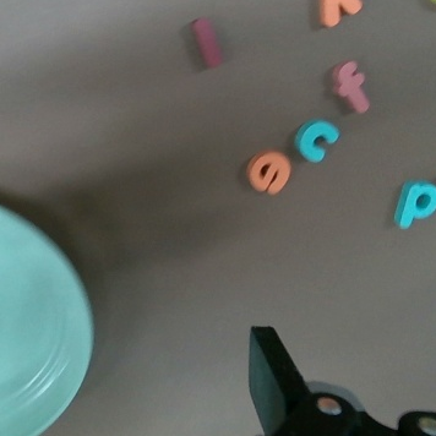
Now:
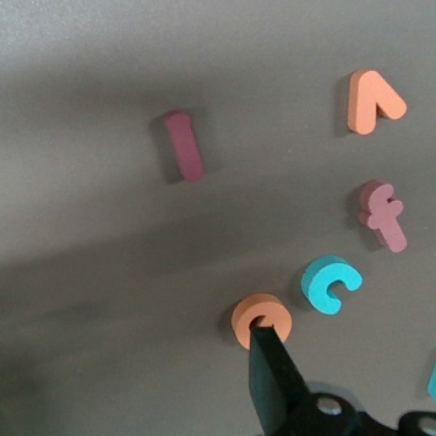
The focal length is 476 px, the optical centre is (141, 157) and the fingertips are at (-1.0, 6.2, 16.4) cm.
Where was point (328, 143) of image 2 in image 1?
[307, 36]
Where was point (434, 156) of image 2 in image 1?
[385, 40]
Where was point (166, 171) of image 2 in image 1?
[194, 63]
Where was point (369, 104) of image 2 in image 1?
[334, 5]
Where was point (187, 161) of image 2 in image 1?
[210, 53]
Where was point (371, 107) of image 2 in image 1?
[336, 6]
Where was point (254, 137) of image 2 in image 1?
[254, 34]
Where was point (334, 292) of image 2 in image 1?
[319, 145]
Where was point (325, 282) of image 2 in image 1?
[311, 138]
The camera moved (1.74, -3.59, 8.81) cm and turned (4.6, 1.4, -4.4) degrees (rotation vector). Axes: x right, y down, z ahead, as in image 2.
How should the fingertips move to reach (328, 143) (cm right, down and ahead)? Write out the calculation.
In image 1: (307, 36)
Lens distortion: small
With the camera's turn undone = (307, 36) rotated by (-4.6, -1.4, 4.4) degrees = (299, 89)
Parallax in y = 89 - 143 = -54 px
Pixels from centre = 89 - 157 = -68 px
Depth = (focal length × move down - pixels from centre × move ahead) / parallax = (476 × (-3.59) - (-68) × 8.81) / (-54) = (-1708.84 - (-599.08)) / (-54) = -1109.76 / (-54) = 20.6 cm
Right of the camera = (x - centre x) × depth / focal length = (328 - 141) × 20.6 / 476 = 8.1 cm
Down from the camera = (y - centre y) × depth / focal length = (143 - 157) × 20.6 / 476 = -0.6 cm
From the fingertips = (right, down, depth) - fingertips = (8.1, -0.6, 20.6) - (-1.0, 6.2, 16.4) = (9.1, -6.8, 4.2) cm
Between the fingers? no
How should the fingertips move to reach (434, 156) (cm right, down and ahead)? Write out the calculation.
In image 1: (385, 40)
Lens distortion: small
With the camera's turn undone = (385, 40) rotated by (-4.6, -1.4, 4.4) degrees = (374, 99)
Parallax in x = 374 - 434 = -60 px
Pixels from centre = 374 - 141 = 233 px
Depth = (focal length × move right - pixels from centre × move ahead) / parallax = (476 × 1.74 - 233 × 8.81) / (-60) = (828.24 - 2052.73) / (-60) = -1224.49 / (-60) = 20.4 cm
Right of the camera = (x - centre x) × depth / focal length = (434 - 141) × 20.4 / 476 = 12.6 cm
Down from the camera = (y - centre y) × depth / focal length = (156 - 157) × 20.4 / 476 = 0.0 cm
From the fingertips = (right, down, depth) - fingertips = (12.6, 0.0, 20.4) - (-1.0, 6.2, 16.4) = (13.6, -6.2, 4.0) cm
Between the fingers? no
